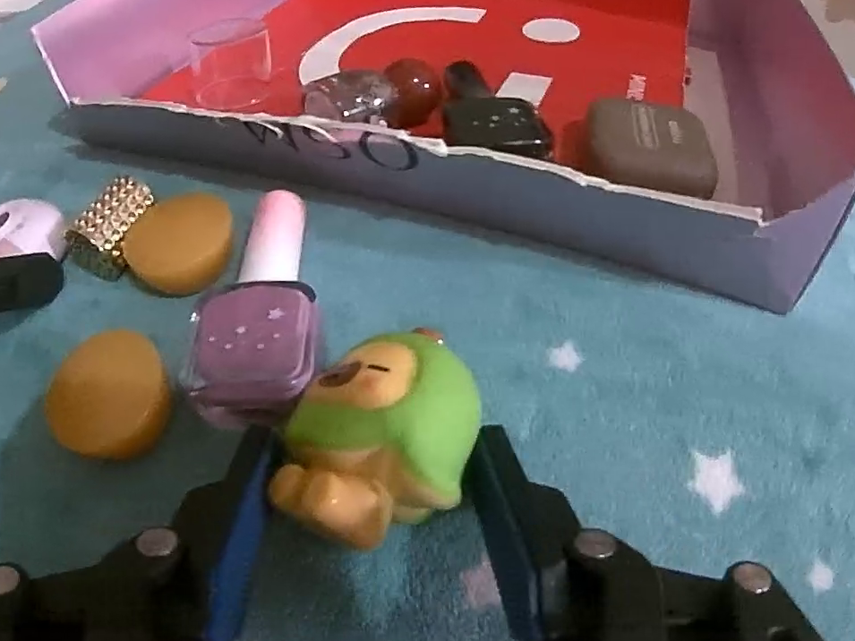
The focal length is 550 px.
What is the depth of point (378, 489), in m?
0.098
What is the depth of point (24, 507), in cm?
12.6
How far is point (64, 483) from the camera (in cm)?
13.0
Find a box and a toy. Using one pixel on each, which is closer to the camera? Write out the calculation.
Box: at (782, 114), depth ≈ 16.9 cm
Toy: at (379, 437), depth ≈ 9.7 cm
Comparison: 9.7 < 16.9
Answer: toy
